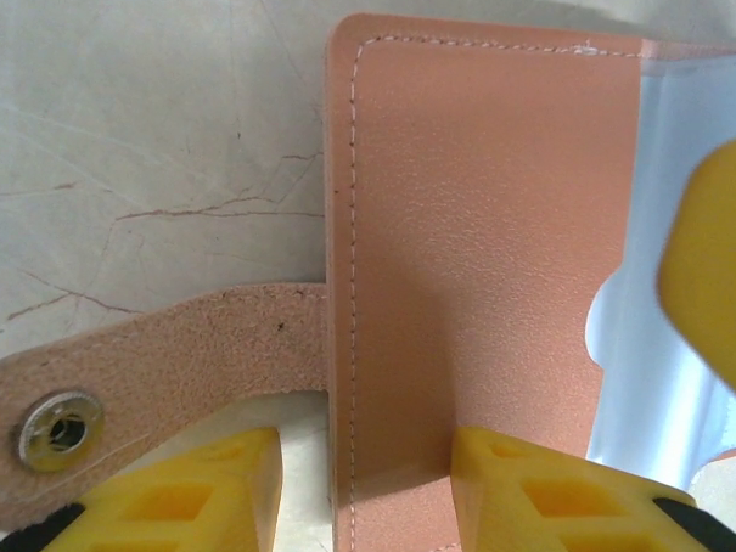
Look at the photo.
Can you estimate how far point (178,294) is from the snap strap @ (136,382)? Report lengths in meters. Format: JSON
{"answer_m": 0.02}
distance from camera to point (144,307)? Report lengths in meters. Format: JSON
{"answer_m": 0.08}
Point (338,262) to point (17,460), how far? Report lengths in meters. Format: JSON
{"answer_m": 0.05}
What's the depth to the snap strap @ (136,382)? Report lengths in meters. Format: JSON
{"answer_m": 0.07}
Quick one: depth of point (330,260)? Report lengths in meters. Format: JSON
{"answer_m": 0.08}
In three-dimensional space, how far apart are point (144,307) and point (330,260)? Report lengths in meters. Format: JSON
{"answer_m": 0.03}
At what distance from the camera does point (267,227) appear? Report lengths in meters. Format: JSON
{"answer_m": 0.08}
